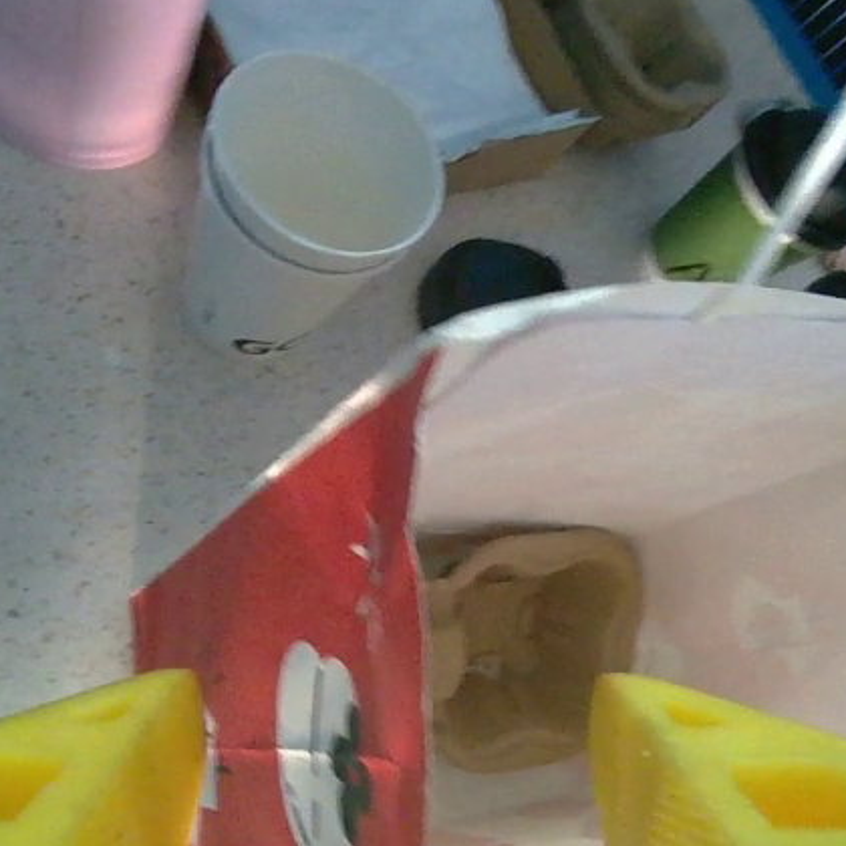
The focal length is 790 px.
If a loop walks image rows from top to bottom, which of the black lid or the pink cup near (x=83, y=45) does it hit last? the black lid
Scanning the picture left to right like English text, which would you reach first, the black lid or the plain white paper cup near (x=295, y=206)? the plain white paper cup
Suppose the plain white paper cup near (x=295, y=206) slid a tiny bit right within the picture. Would its on-screen distance from the black lid grow? no
Treating the picture as a map oriented with north at the top, which is further south: the black lid or the pink cup near (x=83, y=45)? the black lid
